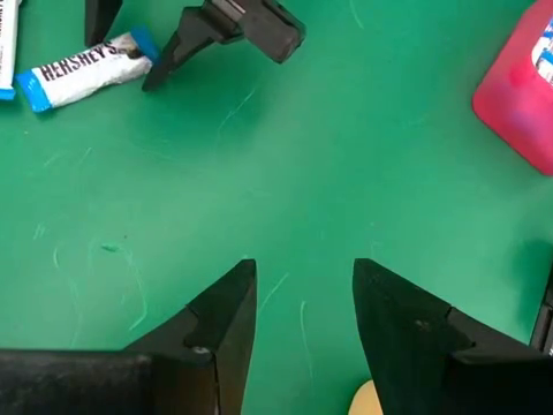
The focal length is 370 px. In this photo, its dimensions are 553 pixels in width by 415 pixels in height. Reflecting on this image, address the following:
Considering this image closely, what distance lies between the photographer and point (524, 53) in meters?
0.30

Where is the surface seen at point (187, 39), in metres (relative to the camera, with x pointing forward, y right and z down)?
(0.231, -0.056, -0.105)

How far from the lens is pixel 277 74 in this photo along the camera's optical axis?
11.81 inches

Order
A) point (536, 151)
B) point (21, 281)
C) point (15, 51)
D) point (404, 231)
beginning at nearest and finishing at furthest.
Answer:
1. point (21, 281)
2. point (15, 51)
3. point (404, 231)
4. point (536, 151)

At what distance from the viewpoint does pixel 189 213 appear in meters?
0.25

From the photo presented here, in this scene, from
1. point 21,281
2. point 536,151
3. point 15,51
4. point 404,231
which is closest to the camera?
point 21,281

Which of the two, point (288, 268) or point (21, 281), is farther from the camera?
point (288, 268)

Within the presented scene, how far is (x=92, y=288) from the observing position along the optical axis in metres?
0.22

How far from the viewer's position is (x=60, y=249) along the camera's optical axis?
0.728 ft

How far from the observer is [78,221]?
0.751ft

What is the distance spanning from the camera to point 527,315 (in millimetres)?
316

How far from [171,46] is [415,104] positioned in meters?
0.21

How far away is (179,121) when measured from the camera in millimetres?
265

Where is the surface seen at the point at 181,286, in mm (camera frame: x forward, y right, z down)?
(239, -62, 51)

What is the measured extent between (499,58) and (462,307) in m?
0.24

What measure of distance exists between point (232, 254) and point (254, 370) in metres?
0.08

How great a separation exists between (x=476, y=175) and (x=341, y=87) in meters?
0.14

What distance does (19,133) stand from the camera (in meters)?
0.23

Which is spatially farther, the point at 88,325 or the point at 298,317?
the point at 298,317

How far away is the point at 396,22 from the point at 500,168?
0.17 meters

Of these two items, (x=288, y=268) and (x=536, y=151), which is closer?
(x=288, y=268)

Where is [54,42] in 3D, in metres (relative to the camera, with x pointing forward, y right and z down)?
(0.252, -0.156, -0.116)

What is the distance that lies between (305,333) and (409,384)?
19.2 cm
